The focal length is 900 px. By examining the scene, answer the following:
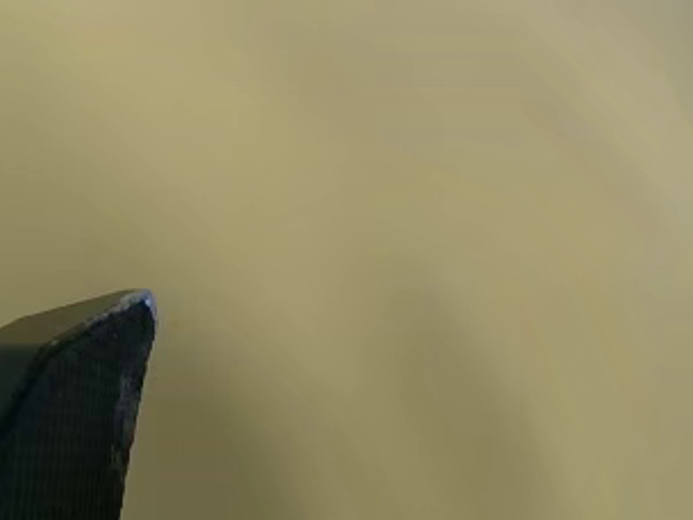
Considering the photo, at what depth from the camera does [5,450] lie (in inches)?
2.57

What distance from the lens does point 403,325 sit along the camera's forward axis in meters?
0.175

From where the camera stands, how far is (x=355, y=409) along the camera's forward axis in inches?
6.29

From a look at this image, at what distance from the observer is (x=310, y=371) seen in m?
0.158

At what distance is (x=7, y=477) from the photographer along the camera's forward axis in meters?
0.066

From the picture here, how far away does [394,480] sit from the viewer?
0.156 m

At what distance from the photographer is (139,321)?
0.097 meters

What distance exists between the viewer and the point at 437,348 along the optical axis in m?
0.176

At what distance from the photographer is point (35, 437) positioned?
0.070 m
